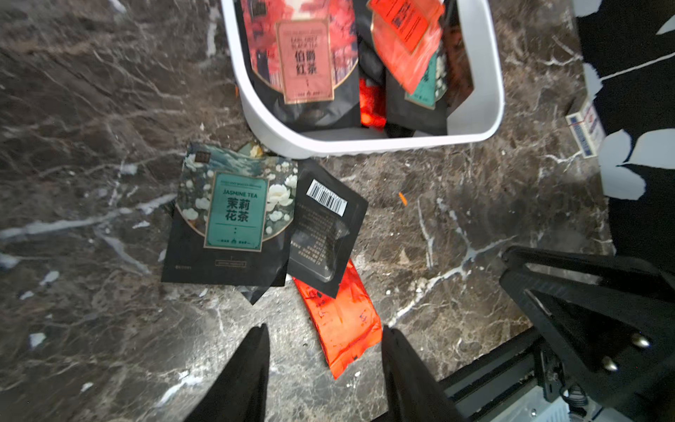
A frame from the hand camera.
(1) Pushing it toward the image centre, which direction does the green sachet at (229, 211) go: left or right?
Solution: right
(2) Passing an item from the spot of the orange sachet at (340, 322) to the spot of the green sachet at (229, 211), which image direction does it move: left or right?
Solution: left
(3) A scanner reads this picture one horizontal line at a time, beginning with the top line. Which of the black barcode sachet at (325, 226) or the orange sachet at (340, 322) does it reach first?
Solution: the black barcode sachet
